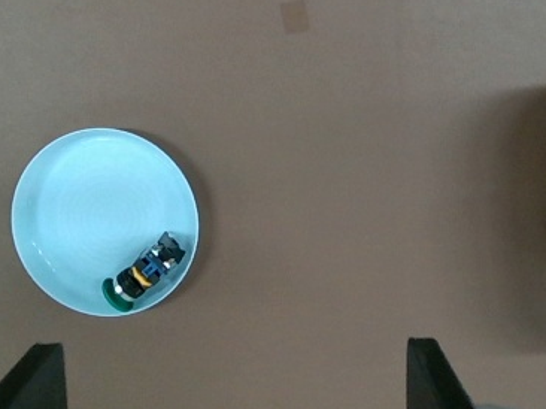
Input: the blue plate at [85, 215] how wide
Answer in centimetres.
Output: That'd be about 18.8 centimetres.
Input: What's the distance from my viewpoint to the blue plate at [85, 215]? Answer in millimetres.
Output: Approximately 574 millimetres.
